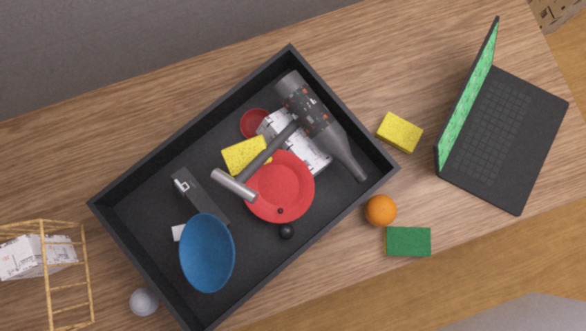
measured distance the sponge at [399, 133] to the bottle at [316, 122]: 23.7 centimetres.
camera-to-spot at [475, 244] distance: 186.1 centimetres.
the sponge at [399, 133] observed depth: 116.3 centimetres.
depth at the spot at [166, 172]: 117.4 centimetres.
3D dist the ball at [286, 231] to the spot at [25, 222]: 55.7 centimetres.
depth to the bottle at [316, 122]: 105.8 centimetres.
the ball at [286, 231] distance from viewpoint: 111.3 centimetres.
